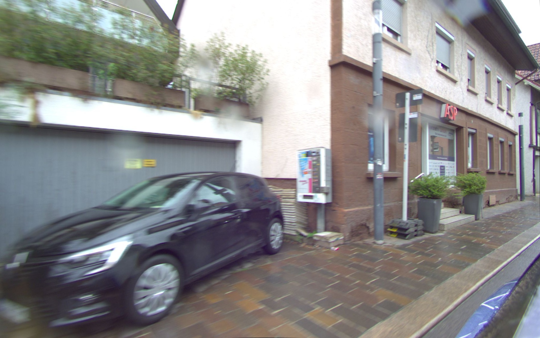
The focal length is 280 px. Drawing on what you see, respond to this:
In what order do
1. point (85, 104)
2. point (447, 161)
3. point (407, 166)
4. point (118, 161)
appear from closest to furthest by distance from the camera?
point (85, 104) → point (118, 161) → point (407, 166) → point (447, 161)

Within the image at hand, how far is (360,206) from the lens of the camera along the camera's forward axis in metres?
5.71

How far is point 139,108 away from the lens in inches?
219

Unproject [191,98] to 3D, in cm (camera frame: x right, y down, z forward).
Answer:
(-186, -160, 691)

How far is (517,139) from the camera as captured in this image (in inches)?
581

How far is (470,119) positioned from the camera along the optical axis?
1019 cm

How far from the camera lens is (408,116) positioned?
6046 mm

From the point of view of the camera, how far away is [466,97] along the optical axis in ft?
32.4

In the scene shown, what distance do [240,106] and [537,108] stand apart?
21032 mm

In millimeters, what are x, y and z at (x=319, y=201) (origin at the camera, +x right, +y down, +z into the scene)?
(1004, 650, 5318)

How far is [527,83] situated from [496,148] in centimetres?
1003

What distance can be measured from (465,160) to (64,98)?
11629 millimetres

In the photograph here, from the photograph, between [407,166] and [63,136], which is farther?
[407,166]

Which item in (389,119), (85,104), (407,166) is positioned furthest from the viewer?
(389,119)

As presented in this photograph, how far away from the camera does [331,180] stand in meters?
5.39

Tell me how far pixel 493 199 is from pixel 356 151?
9.59 m

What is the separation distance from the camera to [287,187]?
6.73 m

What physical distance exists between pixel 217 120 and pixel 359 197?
11.8 feet

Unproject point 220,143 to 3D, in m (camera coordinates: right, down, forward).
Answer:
(-1.14, -0.54, 6.97)

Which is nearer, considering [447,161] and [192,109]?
[192,109]

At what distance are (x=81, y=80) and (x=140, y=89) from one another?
3.33 ft

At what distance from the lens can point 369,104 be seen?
6227mm

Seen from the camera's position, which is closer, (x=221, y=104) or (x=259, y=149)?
(x=221, y=104)
